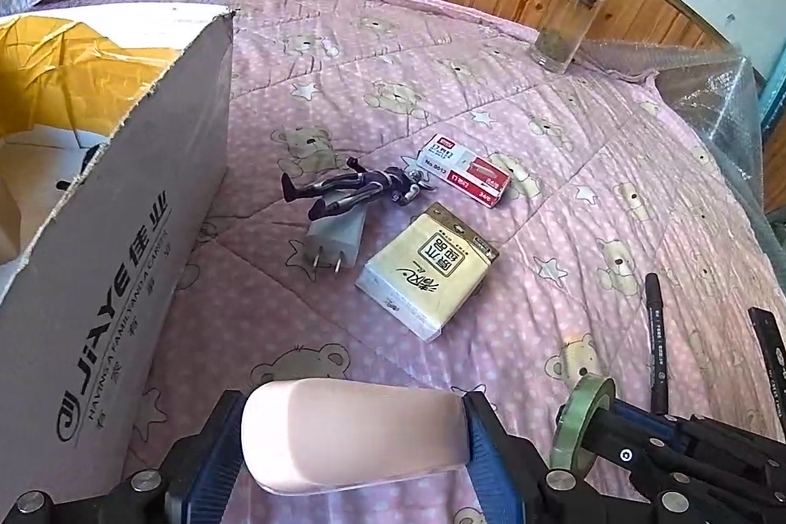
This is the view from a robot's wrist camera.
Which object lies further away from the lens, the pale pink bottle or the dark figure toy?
The dark figure toy

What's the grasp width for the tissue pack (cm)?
Approximately 5.3 centimetres

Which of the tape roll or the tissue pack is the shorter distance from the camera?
The tape roll

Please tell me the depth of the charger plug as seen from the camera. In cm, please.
Approximately 23.5 centimetres

